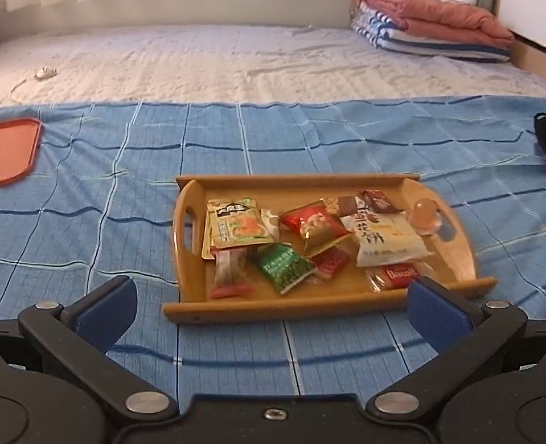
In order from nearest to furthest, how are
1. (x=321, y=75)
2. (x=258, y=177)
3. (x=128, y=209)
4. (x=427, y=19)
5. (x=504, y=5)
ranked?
(x=128, y=209)
(x=258, y=177)
(x=321, y=75)
(x=427, y=19)
(x=504, y=5)

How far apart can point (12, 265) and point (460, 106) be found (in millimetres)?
989

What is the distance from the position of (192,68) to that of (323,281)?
0.825 metres

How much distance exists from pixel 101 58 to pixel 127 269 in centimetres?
94.7

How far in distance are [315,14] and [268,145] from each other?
112.1cm

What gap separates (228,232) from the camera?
1.661 ft

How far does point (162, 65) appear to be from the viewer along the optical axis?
1104 mm

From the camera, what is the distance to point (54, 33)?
4.654 ft

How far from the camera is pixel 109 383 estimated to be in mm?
67

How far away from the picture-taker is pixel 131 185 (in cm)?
60.4

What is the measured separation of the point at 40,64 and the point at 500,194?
50.02 inches

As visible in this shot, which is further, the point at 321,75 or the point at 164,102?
the point at 321,75

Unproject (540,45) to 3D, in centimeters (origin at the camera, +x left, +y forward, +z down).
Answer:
(-100.0, 125.8, -62.8)

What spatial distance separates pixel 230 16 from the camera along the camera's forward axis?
1.542 metres

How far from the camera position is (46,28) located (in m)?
1.427

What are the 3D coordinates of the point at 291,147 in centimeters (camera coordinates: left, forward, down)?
(-3.2, 73.8, -12.9)

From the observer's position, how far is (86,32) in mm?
1424

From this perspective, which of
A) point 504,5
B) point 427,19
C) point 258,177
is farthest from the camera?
point 504,5

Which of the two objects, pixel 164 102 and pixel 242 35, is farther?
pixel 242 35

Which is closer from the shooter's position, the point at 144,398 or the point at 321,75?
the point at 144,398

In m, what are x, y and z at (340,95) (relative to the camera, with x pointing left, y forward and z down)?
(-0.162, 0.982, -0.301)

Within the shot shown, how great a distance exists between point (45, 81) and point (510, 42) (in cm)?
158.5
